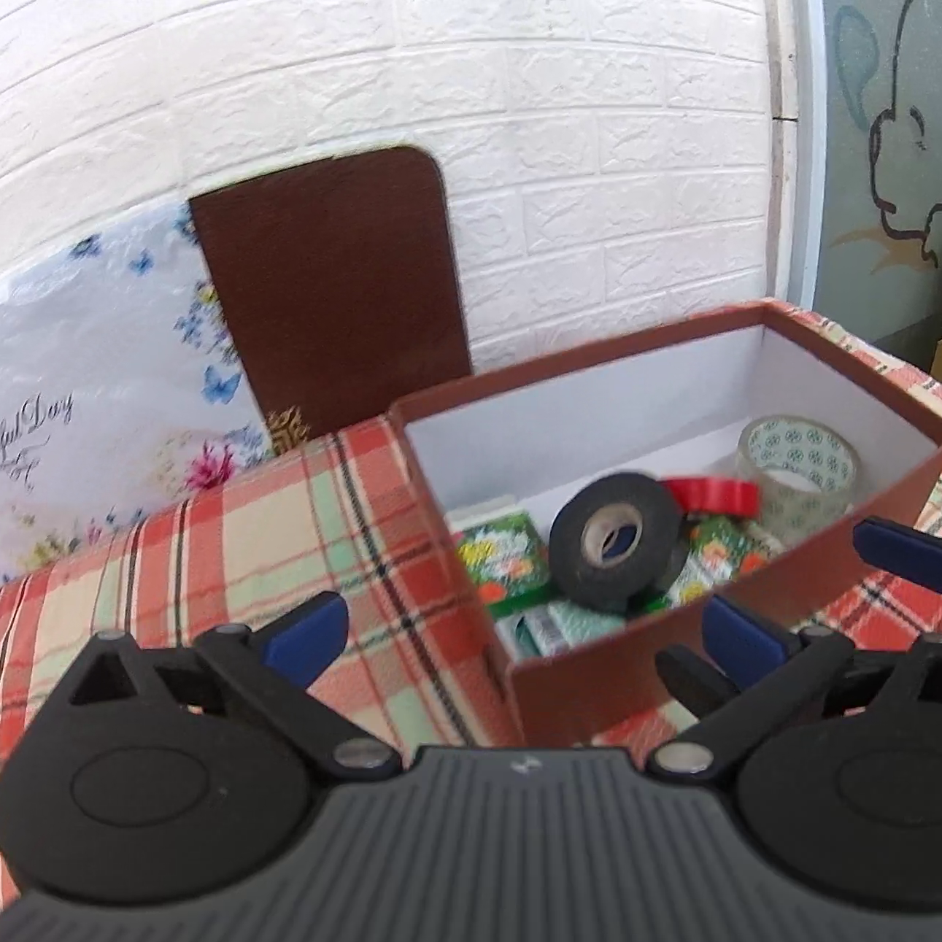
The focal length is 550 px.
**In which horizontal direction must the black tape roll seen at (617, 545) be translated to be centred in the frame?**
left

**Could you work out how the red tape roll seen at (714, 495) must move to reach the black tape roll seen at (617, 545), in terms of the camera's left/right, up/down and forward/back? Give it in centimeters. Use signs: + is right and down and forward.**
[-5.2, 2.6, 0.5]

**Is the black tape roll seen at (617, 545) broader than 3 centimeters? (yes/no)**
Yes.

